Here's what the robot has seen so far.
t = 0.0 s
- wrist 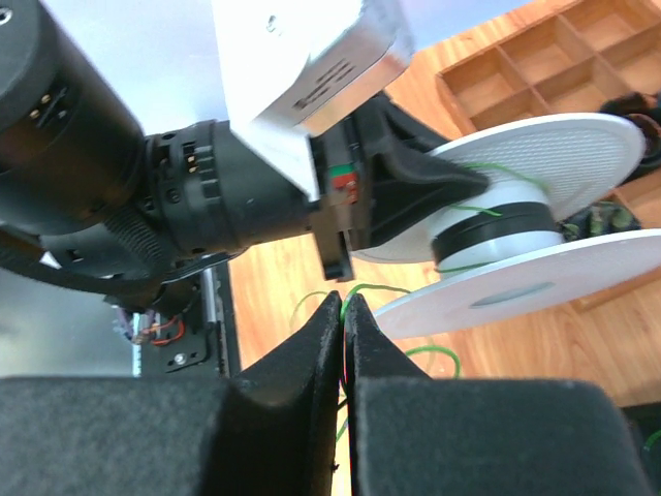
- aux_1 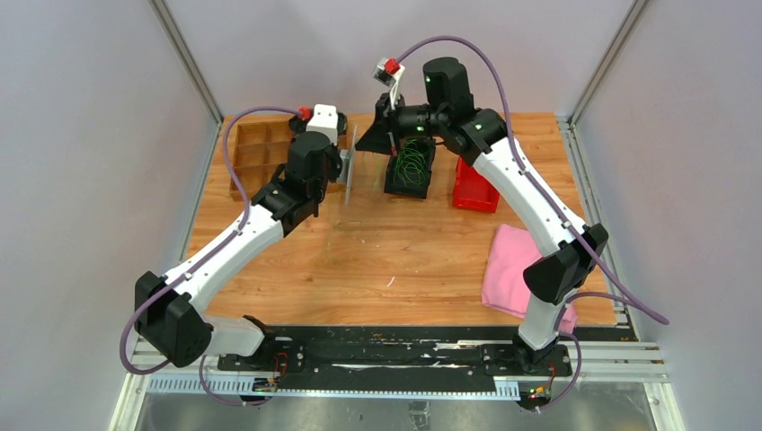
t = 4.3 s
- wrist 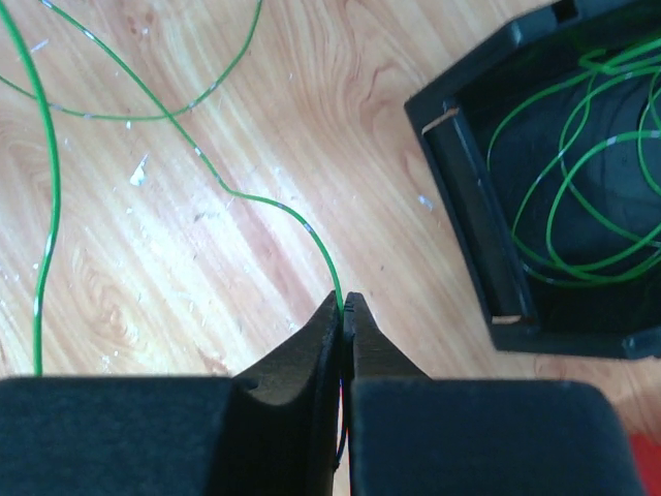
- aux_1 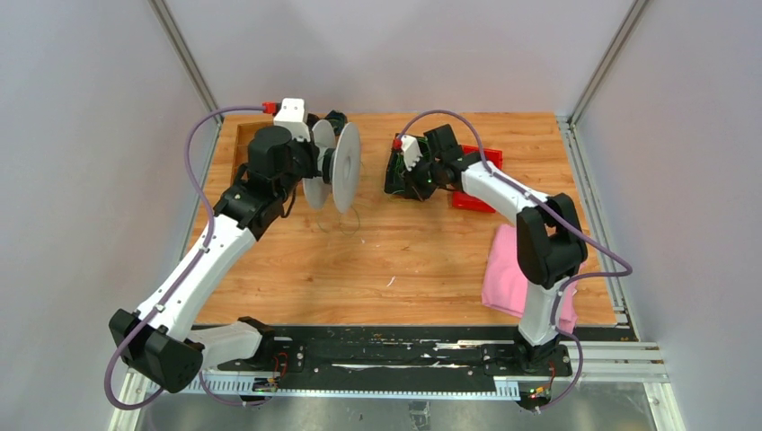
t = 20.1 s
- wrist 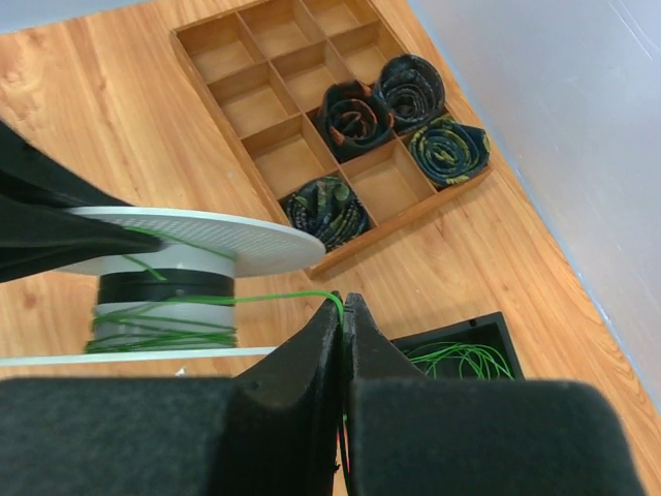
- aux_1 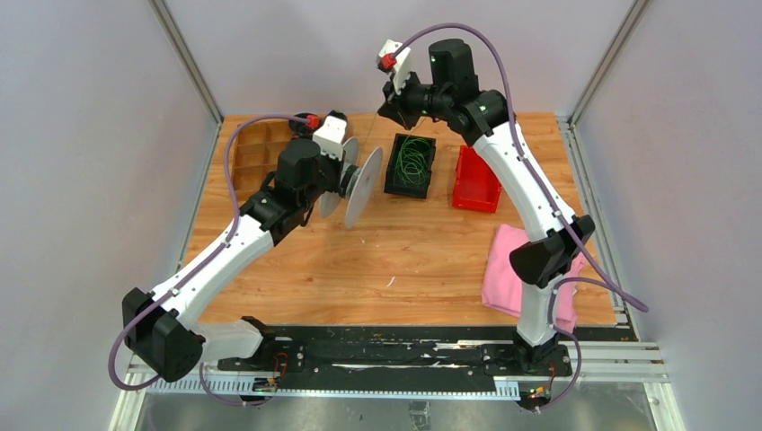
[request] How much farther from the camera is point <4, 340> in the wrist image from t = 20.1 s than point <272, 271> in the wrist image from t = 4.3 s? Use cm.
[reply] 22.5
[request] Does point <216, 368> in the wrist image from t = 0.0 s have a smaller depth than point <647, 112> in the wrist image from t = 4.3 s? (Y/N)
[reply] N
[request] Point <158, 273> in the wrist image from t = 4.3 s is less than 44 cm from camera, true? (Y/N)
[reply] Y
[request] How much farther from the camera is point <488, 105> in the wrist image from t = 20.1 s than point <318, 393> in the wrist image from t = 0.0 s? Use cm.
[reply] 52.0
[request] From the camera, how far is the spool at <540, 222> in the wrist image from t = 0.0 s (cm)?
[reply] 24.9
